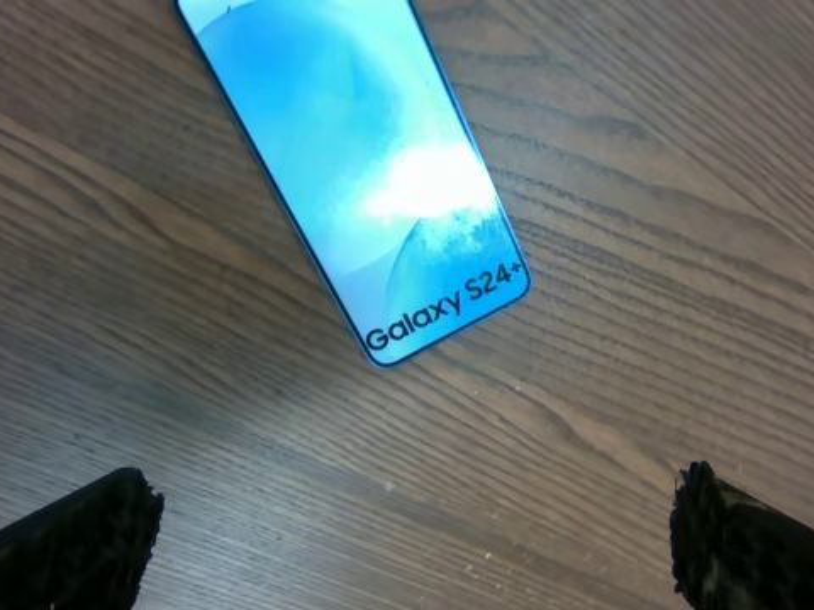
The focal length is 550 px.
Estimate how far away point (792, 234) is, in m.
0.256
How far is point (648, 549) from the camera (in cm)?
28.5
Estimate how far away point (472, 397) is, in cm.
24.5
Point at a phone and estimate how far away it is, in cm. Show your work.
Pixel: (324, 65)
Endpoints: (276, 189), (452, 94)
Size in the image = sqrt((452 - 276)**2 + (189 - 94)**2) = 200 px
True size ~ 7.4 cm
Depth = focal length * true size / size in the image = 550 * 7.4 / 200 = 20.4 cm
